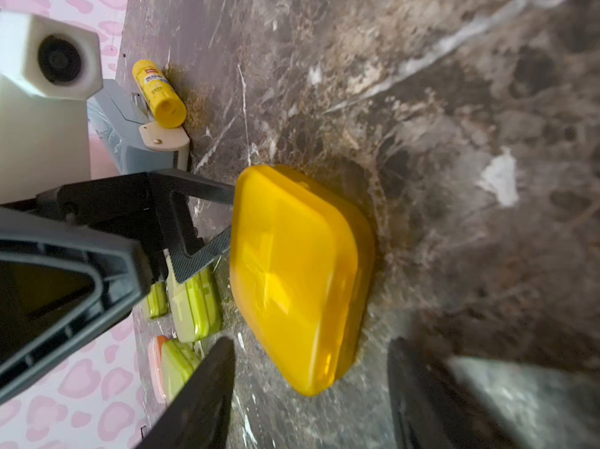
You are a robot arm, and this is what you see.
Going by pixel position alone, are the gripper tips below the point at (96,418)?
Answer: No
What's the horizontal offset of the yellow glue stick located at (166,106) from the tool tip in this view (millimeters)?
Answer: Left 116 mm
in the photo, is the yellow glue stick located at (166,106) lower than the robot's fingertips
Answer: No
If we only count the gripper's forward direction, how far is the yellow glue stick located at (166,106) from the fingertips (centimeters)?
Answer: About 18.3 cm
